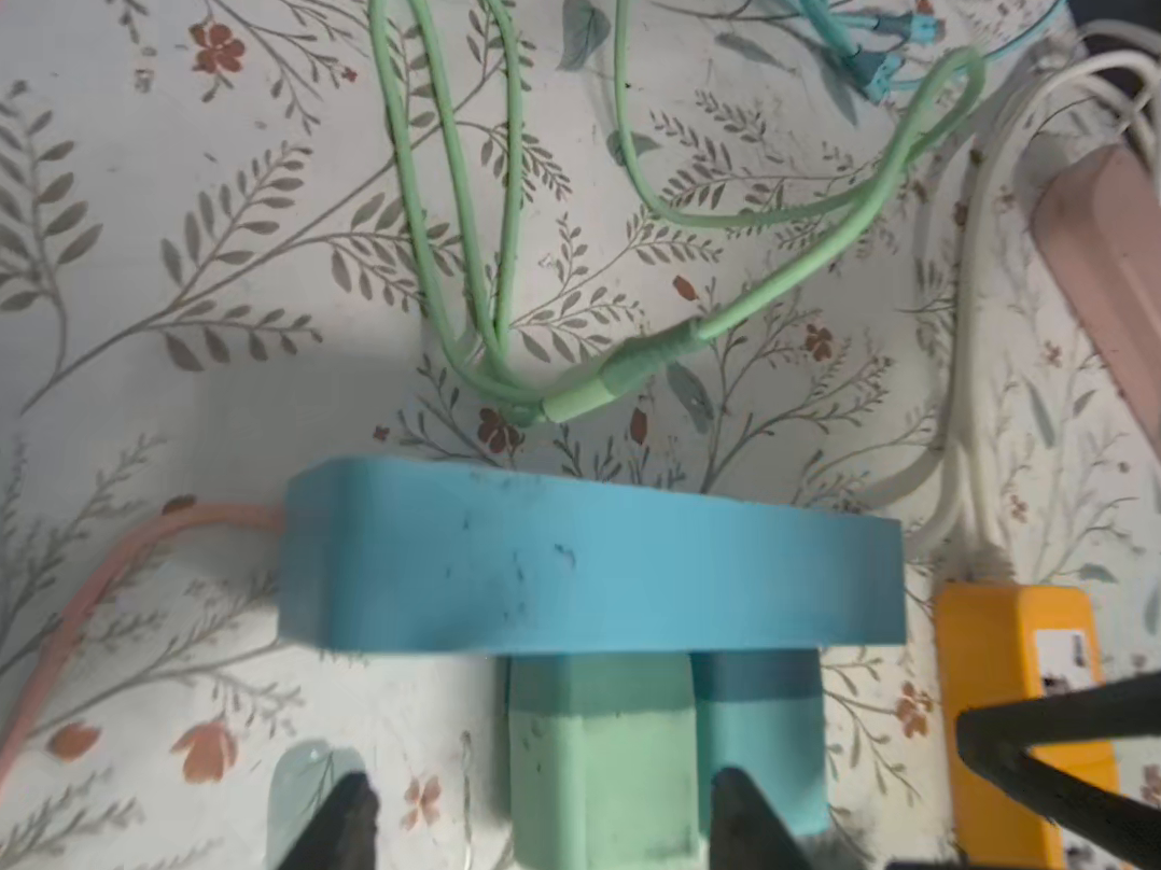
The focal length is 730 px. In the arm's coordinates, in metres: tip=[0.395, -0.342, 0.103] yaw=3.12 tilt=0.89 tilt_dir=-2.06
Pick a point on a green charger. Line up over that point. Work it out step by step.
Green charger: at (595, 759)
Where the gripper would land: (360, 731)
Gap right in the image ≈ 0.043 m
Gap up in the image ≈ -0.004 m
Image right, in the arm's axes = (cos(yaw), sin(yaw)) = (cos(3.12), sin(3.12)) = (-1.000, 0.022)
Image up, in the arm's axes = (-sin(yaw), cos(yaw)) = (-0.022, -1.000)
Move = gap right × image right + gap up × image up = 0.043 × (-1.000, 0.022) + (-0.004) × (-0.022, -1.000) = (-0.043, 0.005) m
Goal = tip + move = (0.395, -0.342) + (-0.043, 0.005) = (0.352, -0.337) m
Length of the move = √((-0.043)² + 0.005²) = 0.043 m
Lined up before moving (within 0.02 m)? 0.043 ≥ 0.02, so no
